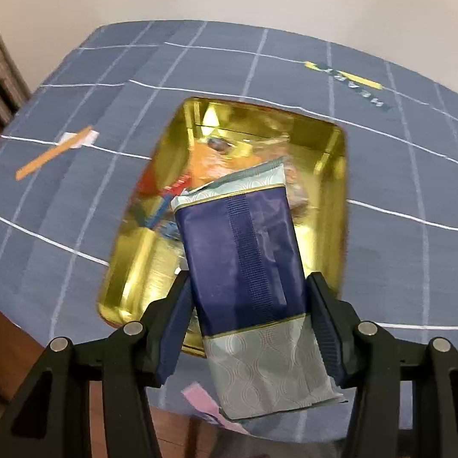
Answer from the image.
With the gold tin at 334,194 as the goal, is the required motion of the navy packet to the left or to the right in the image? Right
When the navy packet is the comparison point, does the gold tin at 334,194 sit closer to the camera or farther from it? Farther
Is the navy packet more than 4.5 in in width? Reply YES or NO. NO
